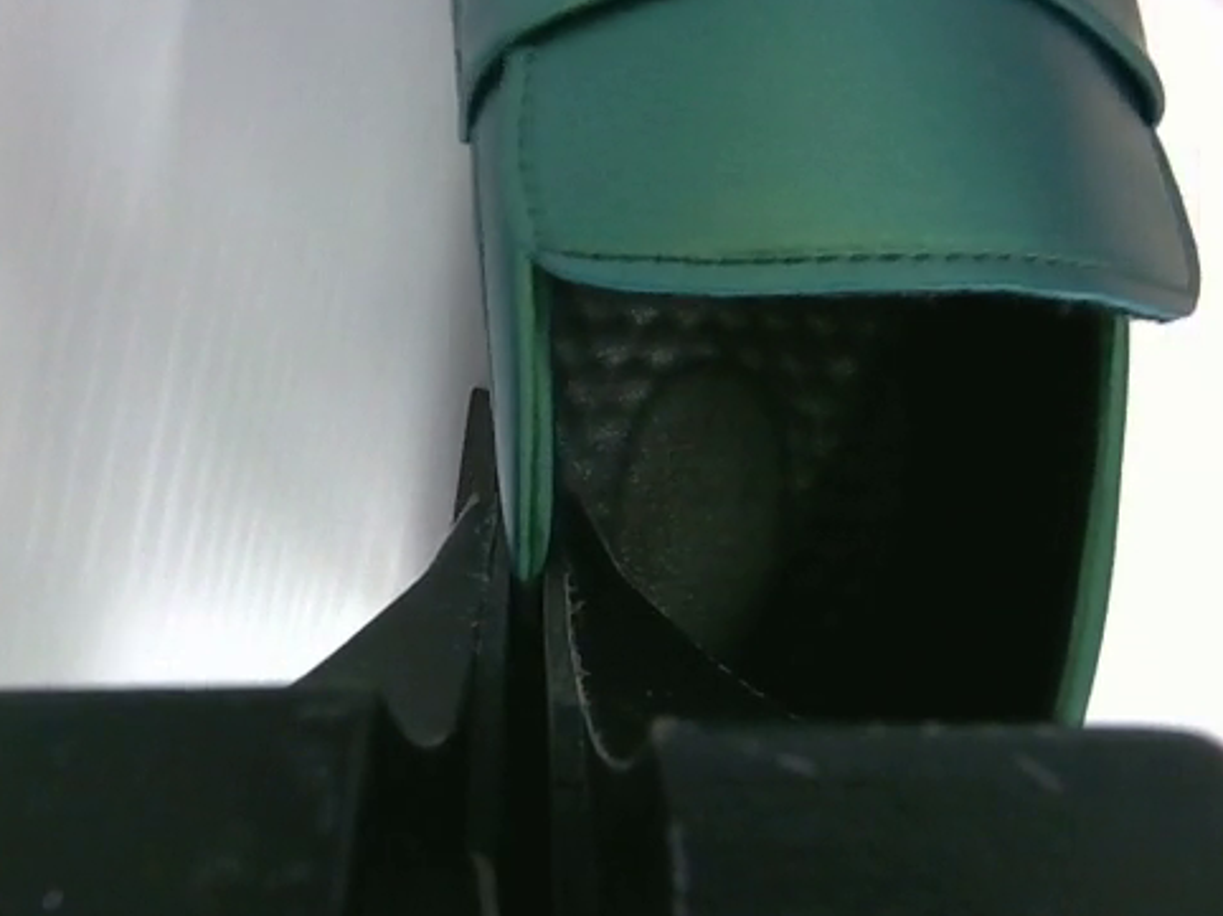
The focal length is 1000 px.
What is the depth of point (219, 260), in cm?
17.2
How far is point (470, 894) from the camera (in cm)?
6.1
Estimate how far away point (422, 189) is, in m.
0.180
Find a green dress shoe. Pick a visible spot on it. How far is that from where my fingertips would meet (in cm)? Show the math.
Where the fingertips would meet: at (528, 519), depth ≈ 14.9 cm
Green dress shoe: at (810, 97), depth ≈ 9.1 cm
Ahead = object depth - fingertip depth = 9.1 - 14.9 = -5.8 cm
Right of the fingertips ≈ 2.5 cm
Down from the fingertips ≈ -4.6 cm
Straight-line distance = √(ahead² + right² + down²) = √((-5.8)² + 2.5² + (-4.6)²) = 7.8 cm
